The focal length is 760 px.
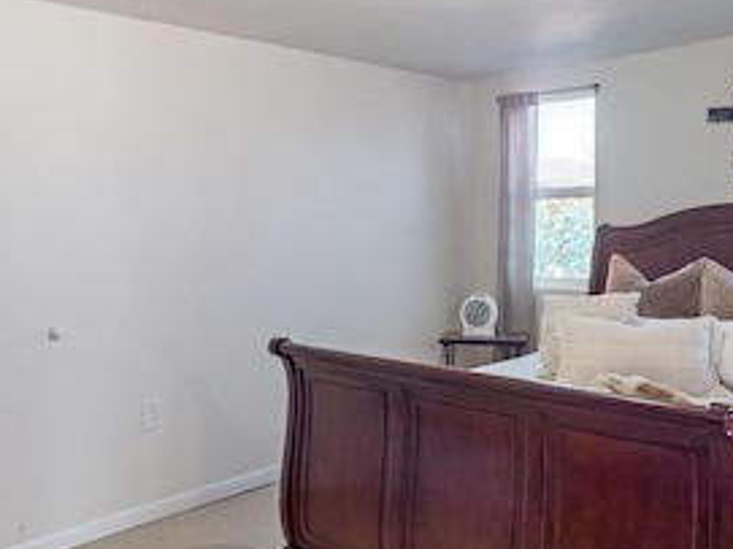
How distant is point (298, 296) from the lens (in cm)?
435

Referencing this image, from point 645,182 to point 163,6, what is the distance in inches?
101

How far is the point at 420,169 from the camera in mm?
4890

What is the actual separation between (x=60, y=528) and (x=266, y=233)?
1.56m

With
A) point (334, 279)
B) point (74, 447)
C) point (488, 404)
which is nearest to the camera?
point (488, 404)

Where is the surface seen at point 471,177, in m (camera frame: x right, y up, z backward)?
(0.74, 0.67, -5.13)

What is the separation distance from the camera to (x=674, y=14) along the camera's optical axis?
3250 millimetres

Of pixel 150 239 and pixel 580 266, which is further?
pixel 580 266

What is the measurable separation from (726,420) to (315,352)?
62.4 inches

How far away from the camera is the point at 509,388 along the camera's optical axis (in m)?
2.14

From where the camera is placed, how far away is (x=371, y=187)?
464 cm

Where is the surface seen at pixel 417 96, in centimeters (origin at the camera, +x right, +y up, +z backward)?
(35, 116, -486)

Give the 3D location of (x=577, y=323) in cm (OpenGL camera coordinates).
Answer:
(85, -20, -297)

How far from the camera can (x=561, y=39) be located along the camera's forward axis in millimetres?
3821

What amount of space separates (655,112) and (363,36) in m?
1.65

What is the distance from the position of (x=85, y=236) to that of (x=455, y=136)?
2385 mm

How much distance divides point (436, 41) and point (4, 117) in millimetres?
1967

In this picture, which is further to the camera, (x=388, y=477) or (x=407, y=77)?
(x=407, y=77)

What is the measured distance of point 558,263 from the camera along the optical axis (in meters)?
4.65

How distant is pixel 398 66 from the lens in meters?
4.66

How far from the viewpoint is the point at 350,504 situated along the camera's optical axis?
9.00 feet

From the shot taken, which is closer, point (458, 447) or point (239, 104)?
point (458, 447)

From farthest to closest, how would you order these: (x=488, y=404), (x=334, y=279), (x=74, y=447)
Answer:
1. (x=334, y=279)
2. (x=74, y=447)
3. (x=488, y=404)
